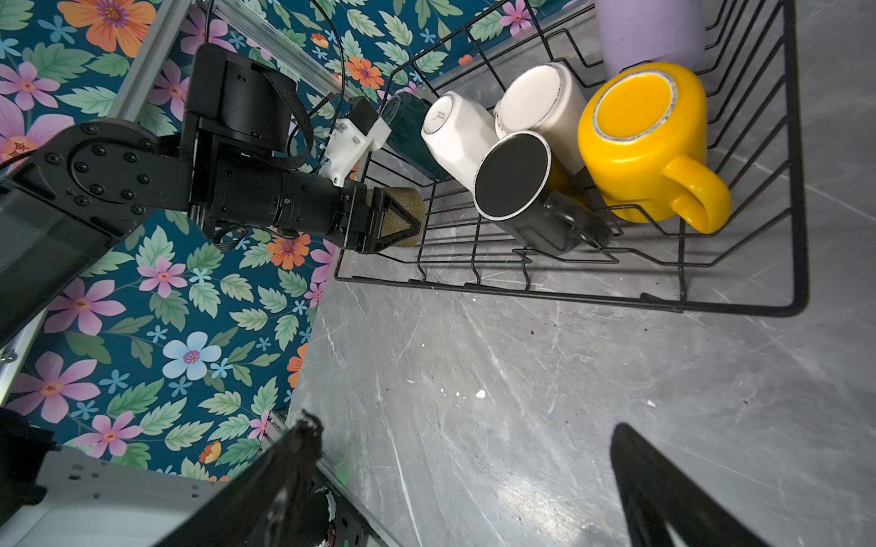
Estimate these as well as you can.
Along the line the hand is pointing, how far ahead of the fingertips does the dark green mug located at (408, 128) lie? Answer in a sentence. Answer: The approach-axis offset between the TCP and the dark green mug located at (408, 128) is 38.3 centimetres.
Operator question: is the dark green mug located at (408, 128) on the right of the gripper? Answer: no
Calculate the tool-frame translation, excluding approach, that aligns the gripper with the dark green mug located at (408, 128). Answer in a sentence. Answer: To center the dark green mug located at (408, 128) on the tool axis, the gripper moves 6.2 centimetres to the left and 5.4 centimetres up.
